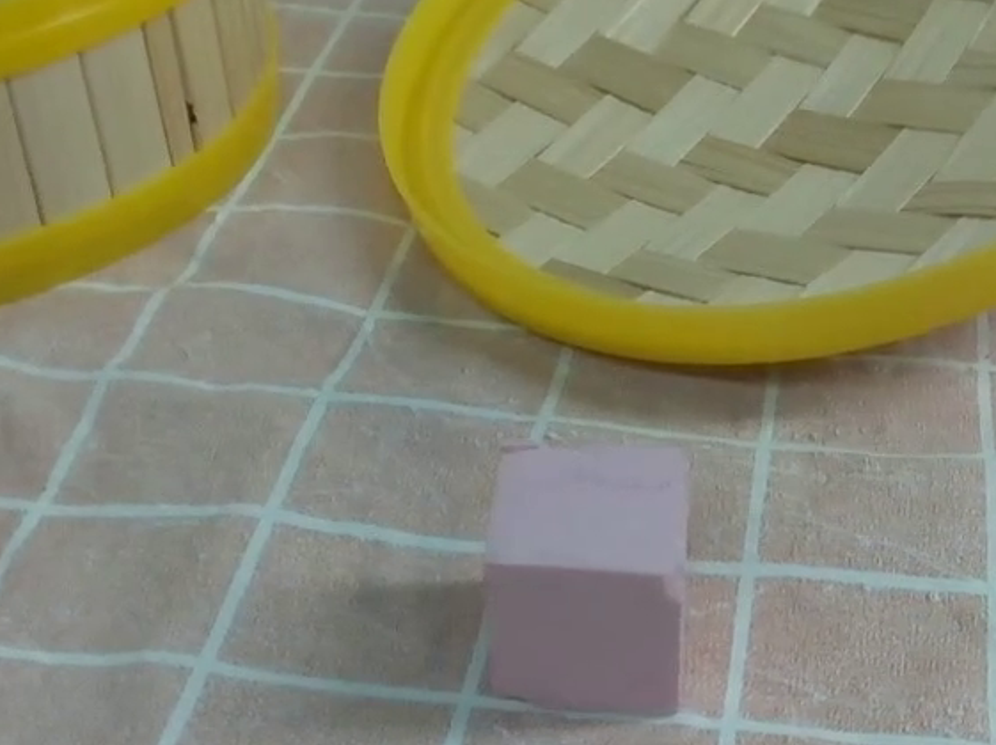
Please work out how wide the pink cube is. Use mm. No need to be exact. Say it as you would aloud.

thirty-four millimetres

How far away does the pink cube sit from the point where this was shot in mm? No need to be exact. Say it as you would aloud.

two hundred eighty-two millimetres

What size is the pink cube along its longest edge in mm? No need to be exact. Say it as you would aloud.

forty-eight millimetres

